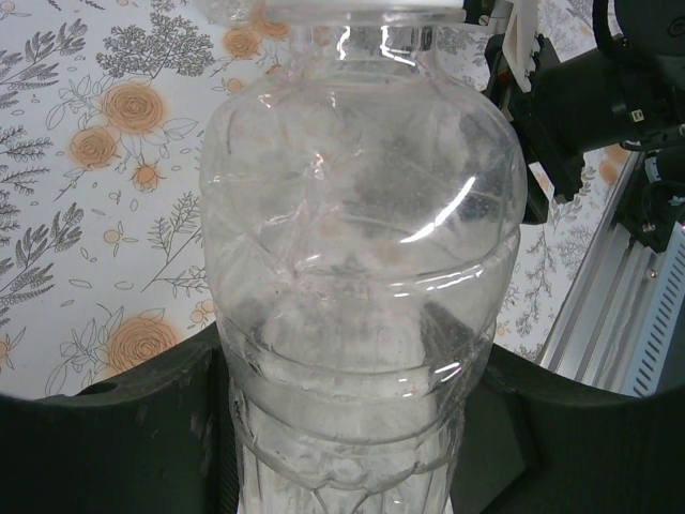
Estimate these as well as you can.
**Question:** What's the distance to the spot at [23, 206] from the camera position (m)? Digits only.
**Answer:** 0.260

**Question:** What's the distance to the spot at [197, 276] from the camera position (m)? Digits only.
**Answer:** 0.286

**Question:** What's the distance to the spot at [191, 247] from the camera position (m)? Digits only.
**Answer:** 0.289

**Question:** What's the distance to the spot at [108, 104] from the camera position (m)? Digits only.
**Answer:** 0.294

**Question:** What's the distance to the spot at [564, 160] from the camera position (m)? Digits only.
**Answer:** 0.254

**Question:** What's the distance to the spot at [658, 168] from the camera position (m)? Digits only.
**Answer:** 0.474

